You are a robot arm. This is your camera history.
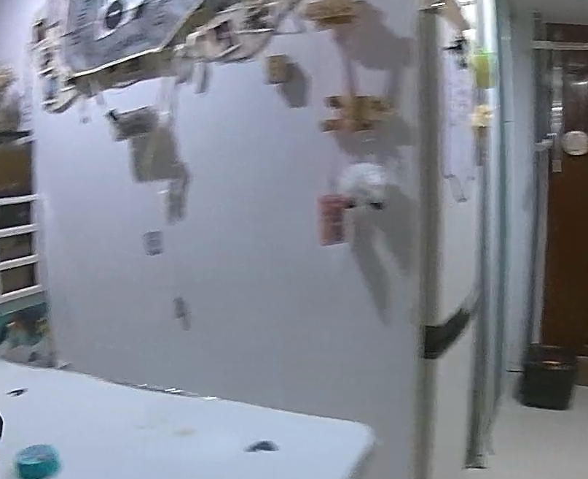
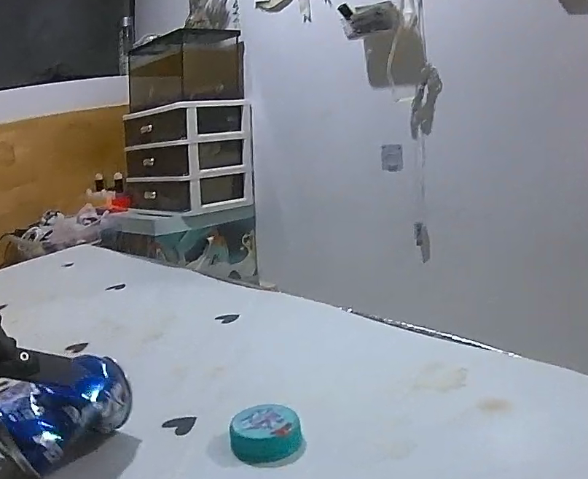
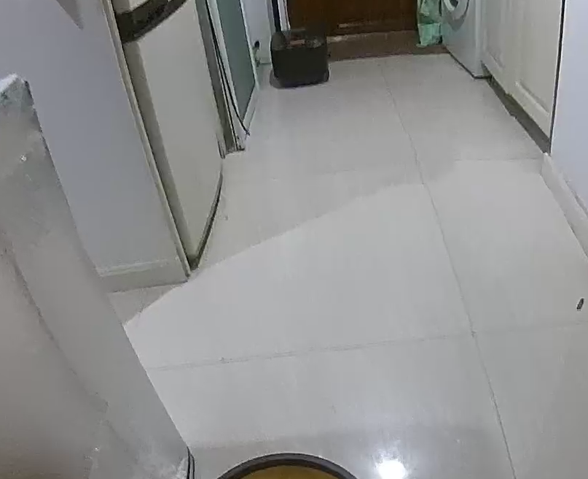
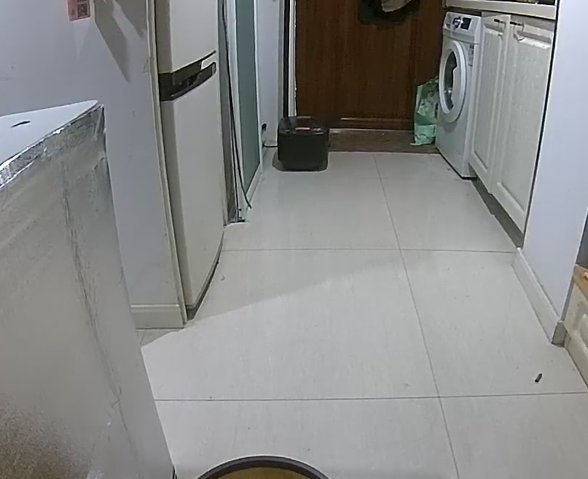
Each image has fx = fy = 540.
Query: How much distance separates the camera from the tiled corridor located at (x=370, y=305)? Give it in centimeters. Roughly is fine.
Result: 163 cm
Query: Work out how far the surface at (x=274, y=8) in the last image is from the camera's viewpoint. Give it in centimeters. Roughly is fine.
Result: 284 cm
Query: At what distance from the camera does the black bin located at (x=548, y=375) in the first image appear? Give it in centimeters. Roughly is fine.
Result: 224 cm
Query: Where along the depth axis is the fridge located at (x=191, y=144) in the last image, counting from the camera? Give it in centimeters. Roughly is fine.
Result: 153 cm
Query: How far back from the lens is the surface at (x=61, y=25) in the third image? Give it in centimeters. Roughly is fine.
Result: 105 cm
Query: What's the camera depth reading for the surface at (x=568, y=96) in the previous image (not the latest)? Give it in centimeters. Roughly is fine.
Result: 136 cm
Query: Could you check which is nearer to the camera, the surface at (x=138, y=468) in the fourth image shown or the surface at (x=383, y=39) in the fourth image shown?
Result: the surface at (x=138, y=468) in the fourth image shown
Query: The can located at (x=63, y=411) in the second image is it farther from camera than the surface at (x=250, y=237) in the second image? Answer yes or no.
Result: no
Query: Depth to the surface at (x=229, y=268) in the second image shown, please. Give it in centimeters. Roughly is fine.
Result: 152 cm
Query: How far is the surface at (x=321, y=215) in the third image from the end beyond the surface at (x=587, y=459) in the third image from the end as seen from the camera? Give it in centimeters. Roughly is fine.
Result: 107 cm
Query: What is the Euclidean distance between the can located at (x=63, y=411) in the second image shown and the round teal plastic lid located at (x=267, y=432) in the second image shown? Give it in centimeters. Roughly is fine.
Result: 14 cm
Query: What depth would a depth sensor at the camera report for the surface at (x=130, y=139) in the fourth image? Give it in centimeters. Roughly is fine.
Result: 133 cm
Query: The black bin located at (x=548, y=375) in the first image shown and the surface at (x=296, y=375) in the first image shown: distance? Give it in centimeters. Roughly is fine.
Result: 158 cm
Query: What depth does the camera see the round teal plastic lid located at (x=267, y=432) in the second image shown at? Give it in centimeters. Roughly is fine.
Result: 33 cm
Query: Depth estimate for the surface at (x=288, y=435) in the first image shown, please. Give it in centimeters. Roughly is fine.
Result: 54 cm
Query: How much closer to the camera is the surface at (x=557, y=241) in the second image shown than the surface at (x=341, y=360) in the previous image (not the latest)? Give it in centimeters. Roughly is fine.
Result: 22 cm
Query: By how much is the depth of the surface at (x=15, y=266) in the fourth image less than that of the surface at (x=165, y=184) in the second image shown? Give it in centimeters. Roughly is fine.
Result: 94 cm
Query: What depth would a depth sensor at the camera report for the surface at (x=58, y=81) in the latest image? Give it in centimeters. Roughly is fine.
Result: 127 cm
